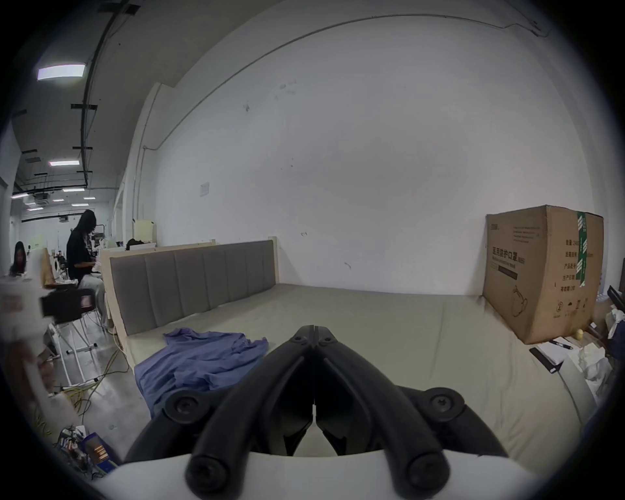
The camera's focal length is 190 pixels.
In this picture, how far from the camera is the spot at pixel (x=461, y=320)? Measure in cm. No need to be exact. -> 60 cm
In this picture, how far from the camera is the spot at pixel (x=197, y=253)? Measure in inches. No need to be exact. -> 33 in
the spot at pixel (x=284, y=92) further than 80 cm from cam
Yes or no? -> yes
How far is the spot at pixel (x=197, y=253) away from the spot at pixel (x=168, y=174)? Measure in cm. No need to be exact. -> 301 cm
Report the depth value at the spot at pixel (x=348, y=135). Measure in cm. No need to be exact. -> 113 cm
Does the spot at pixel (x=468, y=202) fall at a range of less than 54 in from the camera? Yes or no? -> yes
